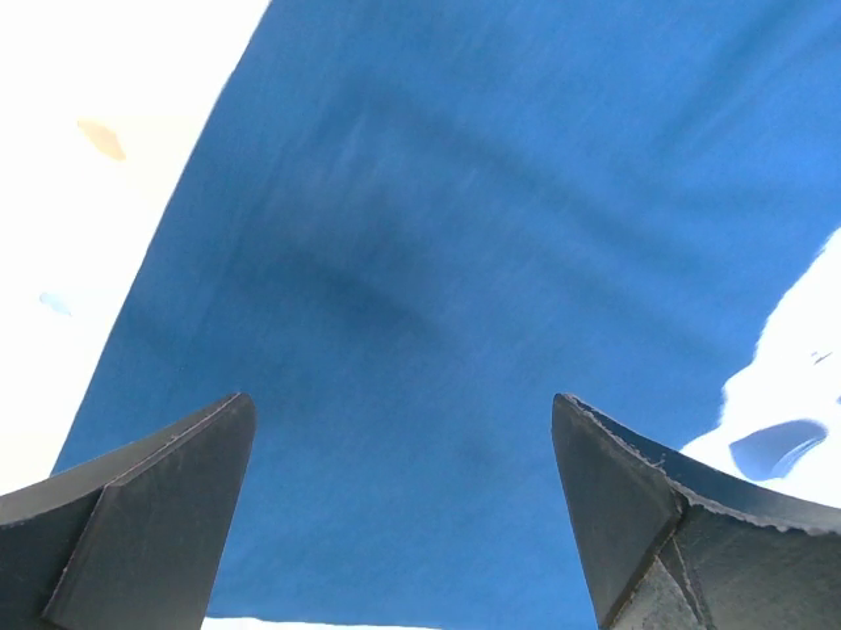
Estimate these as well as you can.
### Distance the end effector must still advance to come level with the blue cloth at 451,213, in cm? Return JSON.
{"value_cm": 7.6}

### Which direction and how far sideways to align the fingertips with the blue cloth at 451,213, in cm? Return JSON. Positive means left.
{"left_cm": -1.7}

